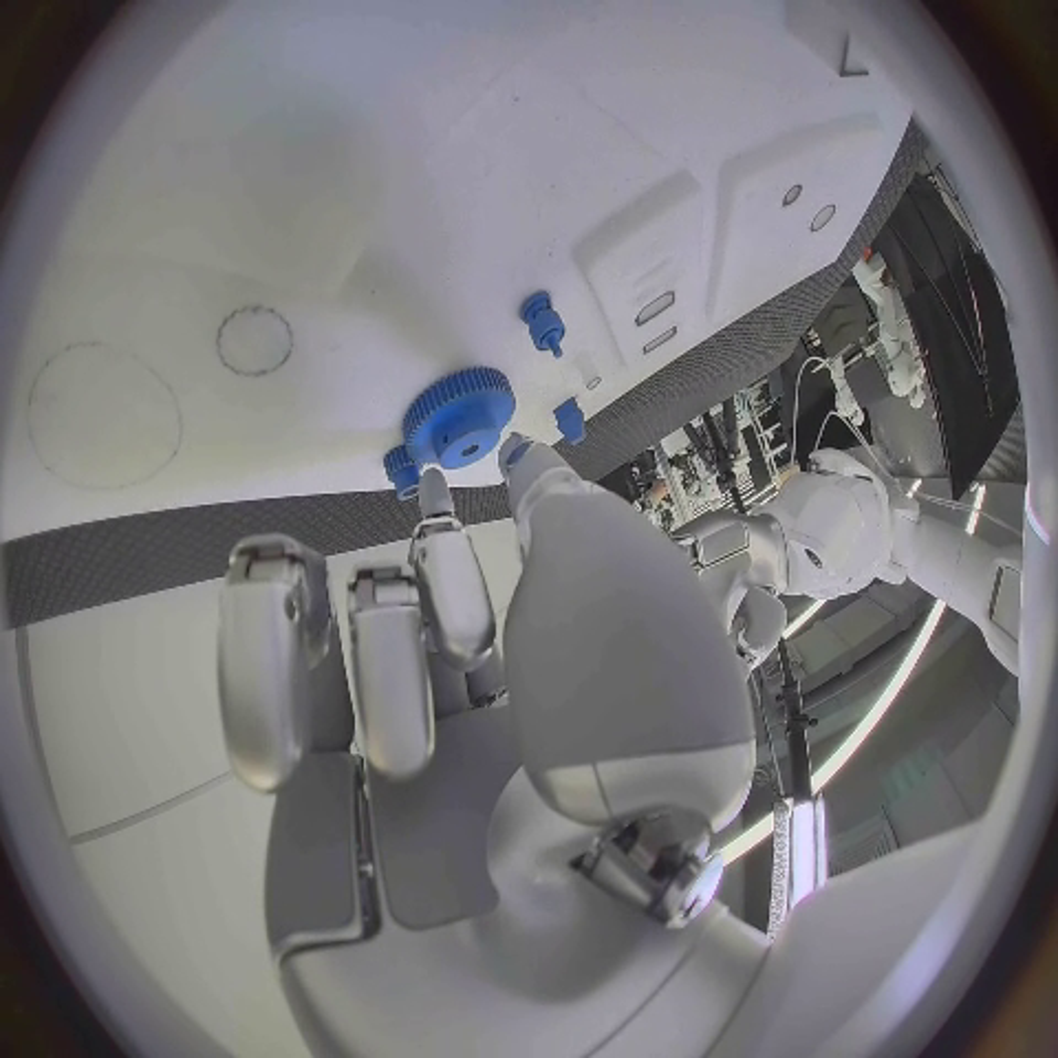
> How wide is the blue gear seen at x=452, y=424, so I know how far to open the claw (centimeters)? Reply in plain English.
The breadth of the blue gear seen at x=452, y=424 is about 5.8 cm.
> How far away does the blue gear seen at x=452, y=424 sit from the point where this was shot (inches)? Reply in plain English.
From the viewpoint of this photo, the blue gear seen at x=452, y=424 is 5.5 in away.
